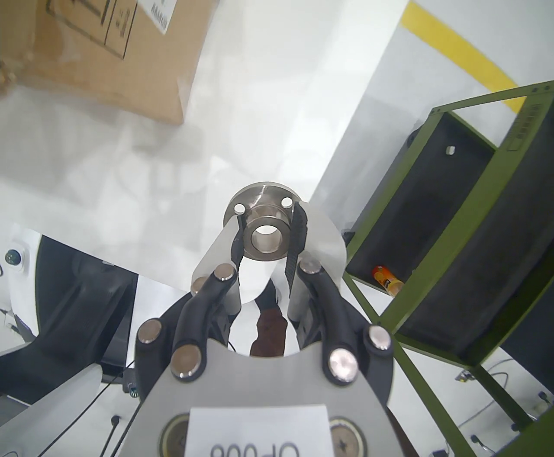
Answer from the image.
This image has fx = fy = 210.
Query: Say which is nearer to the lens: the green rack at [476, 188] or the metal flange at [261, 203]. Use a full sentence.
Result: The green rack at [476, 188] and the metal flange at [261, 203] differ in depth, and the closer of them is the metal flange.
Query: Say whether the point at [344, 44] is located less than 80 millimeters from the camera that shot this. Write 1 for yes and 0 for no.
Result: 0
Query: Find the real distance, not the image one, between the green rack at [476, 188] and the metal flange at [261, 203]. (Unit: mm) Use a full sentence.
Result: Between the green rack at [476, 188] and the metal flange at [261, 203], the distance is 558 millimeters.
Query: How far back from the lens is the point at [240, 323] in mm? Use a full sentence.
Result: The distance from the camera to the point at [240, 323] comes out to 1043 millimeters.
Query: Now determine: the point at [83, 426] or the point at [97, 368], which is farther from the camera? Use a full sentence.
Result: Comparing the point at [97, 368] and the point at [83, 426], the more distant object is the point at [83, 426].
